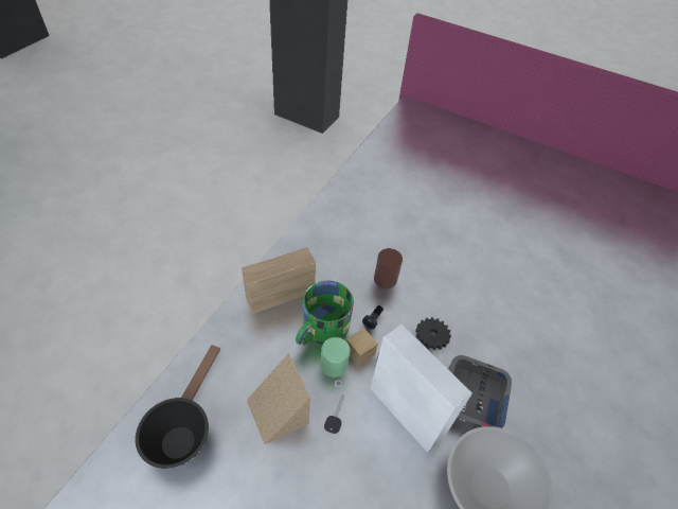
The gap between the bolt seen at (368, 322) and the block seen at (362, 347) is 2.0 centimetres.
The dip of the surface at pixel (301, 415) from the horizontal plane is 89°.
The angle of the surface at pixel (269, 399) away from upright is 37°.
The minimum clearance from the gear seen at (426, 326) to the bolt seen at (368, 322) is 5.6 centimetres.
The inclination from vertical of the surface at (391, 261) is 89°.
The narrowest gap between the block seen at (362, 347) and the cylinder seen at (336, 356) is 0.8 centimetres.
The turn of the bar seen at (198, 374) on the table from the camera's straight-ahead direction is 14°.
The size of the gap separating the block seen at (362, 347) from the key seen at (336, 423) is 4.9 centimetres.
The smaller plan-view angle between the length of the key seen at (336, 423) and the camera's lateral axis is 71°.
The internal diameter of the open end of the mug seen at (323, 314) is 6.8 centimetres.
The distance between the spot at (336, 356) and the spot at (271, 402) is 10.2 centimetres.
